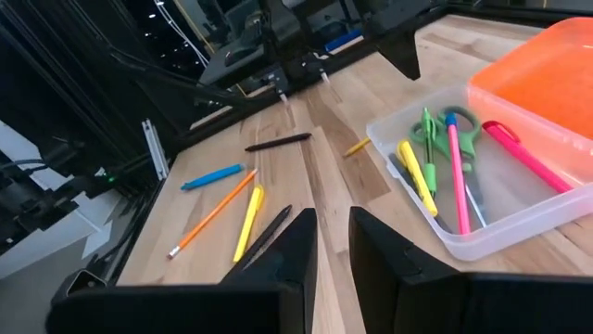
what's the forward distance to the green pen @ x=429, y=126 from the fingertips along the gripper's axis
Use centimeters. It's 24.8 centimeters.
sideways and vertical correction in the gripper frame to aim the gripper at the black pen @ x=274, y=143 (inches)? Aligning the claw with the black pen @ x=274, y=143 in the gripper frame takes 2.4 inches to the left and 3.7 inches down.
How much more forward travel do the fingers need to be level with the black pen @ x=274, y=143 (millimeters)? Looks like 426 millimeters.
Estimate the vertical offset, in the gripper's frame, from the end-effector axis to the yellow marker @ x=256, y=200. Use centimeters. The TCP, moving up or down in the gripper's frame to center on the yellow marker @ x=256, y=200, needs to go 13.5 centimeters down.
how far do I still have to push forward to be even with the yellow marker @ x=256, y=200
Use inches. About 11.0 inches along the axis.
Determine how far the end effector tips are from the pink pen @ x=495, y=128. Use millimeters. The fingertips are 282 millimeters from the pink pen @ x=495, y=128.
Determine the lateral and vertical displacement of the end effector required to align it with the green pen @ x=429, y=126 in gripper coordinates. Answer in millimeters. To line the gripper up with the green pen @ x=429, y=126 in its own frame, it should move 138 millimeters to the right and 22 millimeters down.
